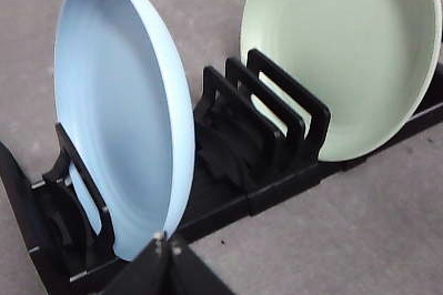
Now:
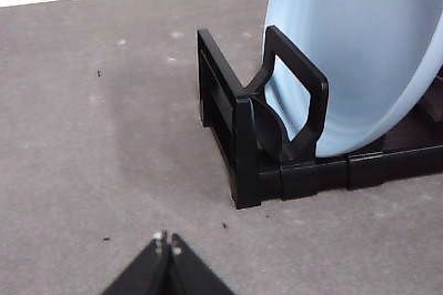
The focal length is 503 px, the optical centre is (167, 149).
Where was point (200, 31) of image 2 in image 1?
out of view
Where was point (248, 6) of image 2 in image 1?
[48, 24]
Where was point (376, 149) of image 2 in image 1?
hidden
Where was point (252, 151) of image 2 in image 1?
[57, 274]
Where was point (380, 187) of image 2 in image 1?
hidden
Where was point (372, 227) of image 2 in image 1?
out of view
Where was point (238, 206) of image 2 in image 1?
out of view
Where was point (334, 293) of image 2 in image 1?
out of view
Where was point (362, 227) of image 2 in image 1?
out of view
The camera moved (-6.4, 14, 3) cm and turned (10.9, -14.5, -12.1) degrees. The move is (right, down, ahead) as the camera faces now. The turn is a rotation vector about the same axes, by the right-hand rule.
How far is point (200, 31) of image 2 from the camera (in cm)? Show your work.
Match in image 1: out of view, so can't triangulate
Estimated depth ≈ 38.0 cm
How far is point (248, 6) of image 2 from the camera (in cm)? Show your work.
Match in image 1: (48, 24)
Lens distortion: small
Corrected for the turn = (48, 24) rotated by (-10.9, 14.5, 12.1) degrees = (196, 116)
Shift in y = 116 - 6 = 110 px
Pixels from centre = 116 - 149 = -33 px
Depth = (focal length · move down - pixels from centre · move ahead) / shift = (503 · 14 - (-33) · 3) / 110 = (7042 - (-99)) / 110 = 7141 / 110 = 64.9 cm
